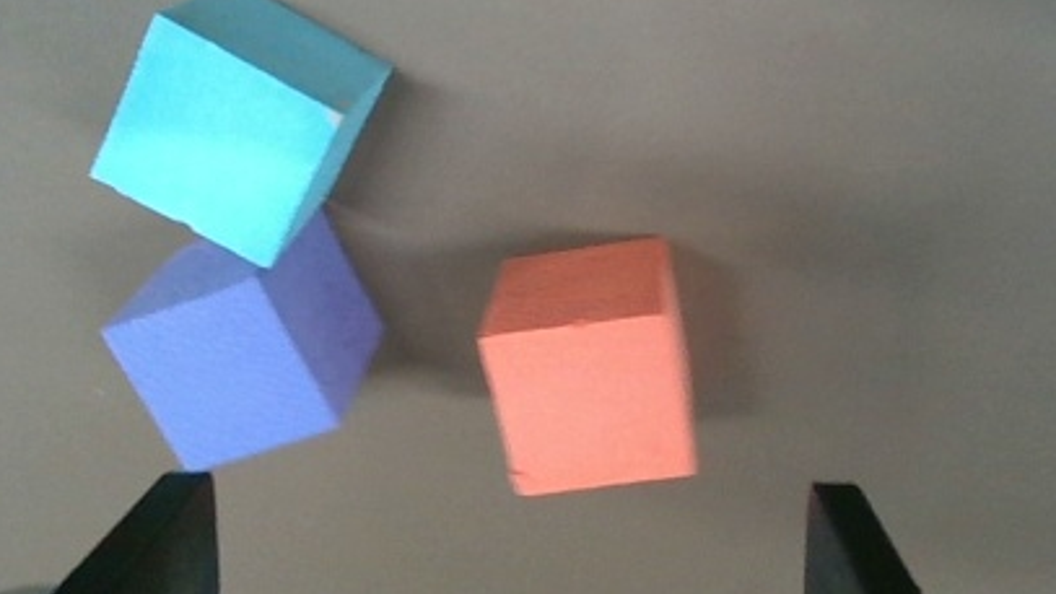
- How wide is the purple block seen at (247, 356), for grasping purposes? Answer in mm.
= 81
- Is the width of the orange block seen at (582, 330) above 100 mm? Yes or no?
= no
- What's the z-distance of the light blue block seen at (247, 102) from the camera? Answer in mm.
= 297
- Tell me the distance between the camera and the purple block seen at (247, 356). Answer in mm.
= 323
